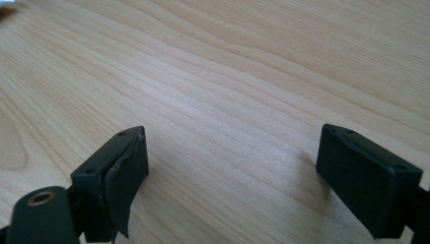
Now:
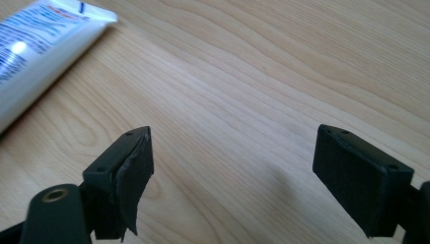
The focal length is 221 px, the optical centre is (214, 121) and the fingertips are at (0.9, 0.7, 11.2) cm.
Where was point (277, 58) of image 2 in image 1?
[180, 28]
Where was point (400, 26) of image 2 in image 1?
out of view
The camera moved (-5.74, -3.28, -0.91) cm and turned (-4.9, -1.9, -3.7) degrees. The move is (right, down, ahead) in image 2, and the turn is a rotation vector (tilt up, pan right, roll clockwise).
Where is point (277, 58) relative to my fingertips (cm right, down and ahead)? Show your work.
Same point in image 1: (180, 28)
Lens distortion: small
Corrected for the turn = (180, 28) rotated by (4.9, 1.9, 3.7) degrees = (193, 3)
Disparity in x = 193 - 277 = -84 px
Pixels from centre = 193 - 214 = -21 px
Depth = (focal length * move right - pixels from centre * move ahead) / disparity = (221 * (-5.74) - (-21) * (-0.91)) / (-84) = (-1268.54 - 19.11) / (-84) = -1287.65 / (-84) = 15.3 cm
Right of the camera = (x - centre x) * depth / focal length = (277 - 214) * 15.3 / 221 = 4.4 cm
Down from the camera = (y - centre y) * depth / focal length = (58 - 121) * 15.3 / 221 = -4.4 cm
From the fingertips = (right, down, depth) - fingertips = (4.4, -4.4, 15.3) - (0.9, 0.7, 11.2) = (3.5, -5.1, 4.1) cm
Is that point where the fingertips would close? no
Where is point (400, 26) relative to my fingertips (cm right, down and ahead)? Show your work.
Same point in image 1: out of view, so can't triangulate
Estimated depth: about 16.5 cm
Right of the camera = (x - centre x) * depth / focal length = (400 - 214) * 16.5 / 221 = 13.9 cm
Down from the camera = (y - centre y) * depth / focal length = (26 - 121) * 16.5 / 221 = -7.1 cm
From the fingertips = (right, down, depth) - fingertips = (13.9, -7.1, 16.5) - (0.9, 0.7, 11.2) = (13.0, -7.8, 5.3) cm
Is that point where the fingertips would close? no
